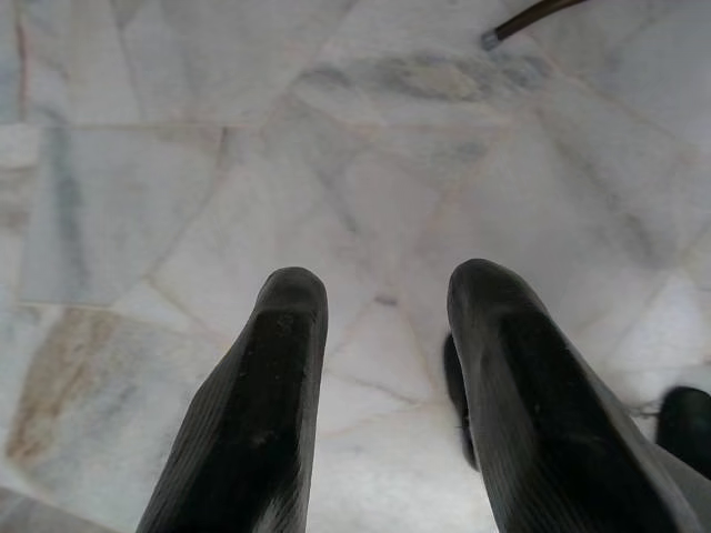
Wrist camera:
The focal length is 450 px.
Operator: Give me the range from the camera to the marble floor at 367,168.
a: 69.2 centimeters b: 139.9 centimeters
Robot: a
Operator: How far into the scene is point 671,374, counting from the camera?
a: 103.6 centimeters b: 308.2 centimeters c: 60.1 centimeters d: 178.7 centimeters
Robot: c
Operator: what's the real distance point 89,40 to the marble floor at 367,168
a: 60.3 centimeters b: 102.4 centimeters c: 173.9 centimeters
Robot: a
Operator: what depth is point 349,498 at
a: 120.1 centimeters b: 64.0 centimeters c: 225.4 centimeters
Robot: b
Operator: Tell me how far it is between point 159,392 and point 231,180.
a: 70.2 centimeters b: 35.6 centimeters
Robot: b
